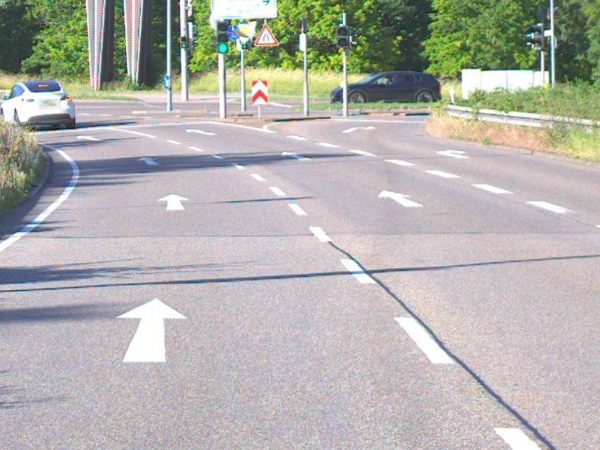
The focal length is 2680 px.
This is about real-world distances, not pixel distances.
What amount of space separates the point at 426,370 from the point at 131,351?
6.45 ft

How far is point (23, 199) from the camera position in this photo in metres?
36.3

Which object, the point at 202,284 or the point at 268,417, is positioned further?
the point at 202,284

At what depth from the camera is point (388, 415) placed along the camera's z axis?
517 inches

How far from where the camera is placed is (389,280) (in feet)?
73.5

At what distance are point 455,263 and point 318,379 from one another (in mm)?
10010

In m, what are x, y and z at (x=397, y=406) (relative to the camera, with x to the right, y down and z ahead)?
(0.49, 0.91, 13.54)

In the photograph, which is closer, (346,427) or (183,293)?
(346,427)

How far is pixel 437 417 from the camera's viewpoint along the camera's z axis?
13.1m

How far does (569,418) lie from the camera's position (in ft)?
43.1

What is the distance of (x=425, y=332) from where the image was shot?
17710 millimetres

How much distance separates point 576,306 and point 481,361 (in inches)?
160

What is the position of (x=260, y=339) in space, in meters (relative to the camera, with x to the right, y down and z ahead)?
(-0.25, 0.72, 17.21)

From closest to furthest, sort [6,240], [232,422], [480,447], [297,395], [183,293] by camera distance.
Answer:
[480,447]
[232,422]
[297,395]
[183,293]
[6,240]

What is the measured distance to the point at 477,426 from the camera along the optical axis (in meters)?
12.8

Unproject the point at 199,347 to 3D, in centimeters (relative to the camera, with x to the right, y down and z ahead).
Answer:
(-62, 75, 1659)

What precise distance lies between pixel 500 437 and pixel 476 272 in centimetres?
1129

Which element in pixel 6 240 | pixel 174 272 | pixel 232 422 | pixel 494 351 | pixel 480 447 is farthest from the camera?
pixel 6 240

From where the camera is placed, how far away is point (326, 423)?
1283cm

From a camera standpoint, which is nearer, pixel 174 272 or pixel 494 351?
pixel 494 351

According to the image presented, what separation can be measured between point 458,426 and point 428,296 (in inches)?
307

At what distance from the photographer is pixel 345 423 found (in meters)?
12.8

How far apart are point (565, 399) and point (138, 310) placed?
5.89 m
